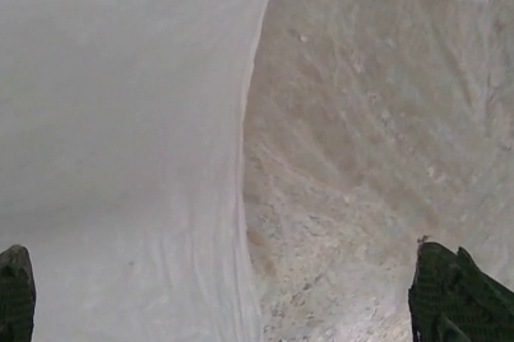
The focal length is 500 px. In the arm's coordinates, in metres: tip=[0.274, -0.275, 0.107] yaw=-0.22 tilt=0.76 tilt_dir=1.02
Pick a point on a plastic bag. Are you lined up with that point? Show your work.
Plastic bag: pixel (40, 111)
Spot straight below the gripper: (145, 246)
Error right in the picture: about -0.042 m
Error up in the picture: about 0.051 m
Picture right, in the arm's axes = (cos(yaw), sin(yaw)) = (cos(-0.22), sin(-0.22)) = (0.976, -0.218)
Picture up, in the arm's axes = (-sin(yaw), cos(yaw)) = (0.218, 0.976)
Move = error right * picture right + error up * picture up = -0.042 * (0.976, -0.218) + 0.051 * (0.218, 0.976) = (-0.030, 0.059) m
Goal = tip + move = (0.274, -0.275) + (-0.030, 0.059) = (0.244, -0.216) m
Length of the move = sqrt((-0.030)^2 + 0.059^2) = 0.066 m
Lined up (within 0.02 m)? 0.066 >= 0.02, so no
